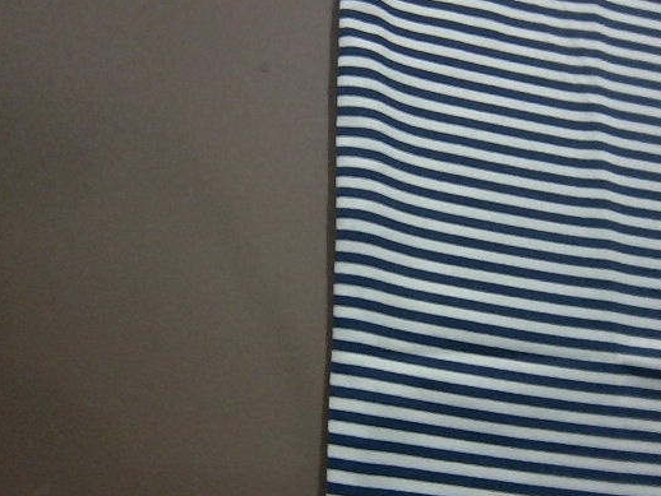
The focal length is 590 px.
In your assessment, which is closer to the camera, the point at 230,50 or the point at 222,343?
the point at 222,343

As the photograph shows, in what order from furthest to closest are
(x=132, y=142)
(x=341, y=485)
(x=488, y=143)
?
(x=488, y=143) > (x=132, y=142) > (x=341, y=485)

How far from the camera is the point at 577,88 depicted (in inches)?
10.39

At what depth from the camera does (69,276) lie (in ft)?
0.70

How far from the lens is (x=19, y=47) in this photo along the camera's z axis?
233mm

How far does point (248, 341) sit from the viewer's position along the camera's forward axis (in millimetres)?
216

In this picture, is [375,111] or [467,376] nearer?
[467,376]

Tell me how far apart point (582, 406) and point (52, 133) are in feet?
0.74

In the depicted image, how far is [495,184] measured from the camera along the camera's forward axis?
24.7 centimetres

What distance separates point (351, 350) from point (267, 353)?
0.102 feet

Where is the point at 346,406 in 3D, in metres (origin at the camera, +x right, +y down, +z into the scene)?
(0.006, 0.057, 0.212)

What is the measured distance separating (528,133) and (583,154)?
0.03m

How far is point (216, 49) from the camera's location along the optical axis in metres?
0.24

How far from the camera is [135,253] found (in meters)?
0.22

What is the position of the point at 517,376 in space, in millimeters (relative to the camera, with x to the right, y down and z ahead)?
(71, 49, 224)

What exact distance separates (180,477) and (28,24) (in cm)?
18.4

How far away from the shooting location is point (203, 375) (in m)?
0.21

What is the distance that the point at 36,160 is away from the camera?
22.4 cm

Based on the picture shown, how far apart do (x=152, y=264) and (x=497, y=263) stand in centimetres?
13.4

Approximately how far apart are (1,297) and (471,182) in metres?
0.18

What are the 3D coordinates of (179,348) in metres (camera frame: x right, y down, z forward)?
(-0.055, 0.036, 0.213)

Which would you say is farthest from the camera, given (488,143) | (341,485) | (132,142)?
(488,143)

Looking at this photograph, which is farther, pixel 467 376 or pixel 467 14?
pixel 467 14
